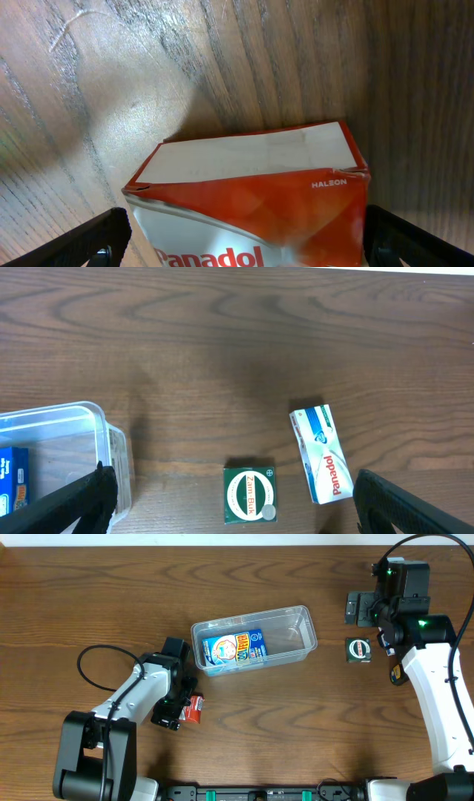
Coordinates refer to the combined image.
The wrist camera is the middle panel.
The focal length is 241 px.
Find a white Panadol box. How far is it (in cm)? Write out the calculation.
Pixel: (321, 454)
Opposite edges: (310, 407), (335, 500)
Size in the image = sqrt((335 - 310)^2 + (500 - 407)^2) = 96 px
Real size: about 11.8 cm
Depth = focal length * real size / size in the image = 241 * 11.8 / 96 = 29.6 cm
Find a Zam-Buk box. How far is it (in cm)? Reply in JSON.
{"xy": [250, 495], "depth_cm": 28.6}
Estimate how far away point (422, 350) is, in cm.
39.9
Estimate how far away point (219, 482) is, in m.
0.312
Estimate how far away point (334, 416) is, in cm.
35.2
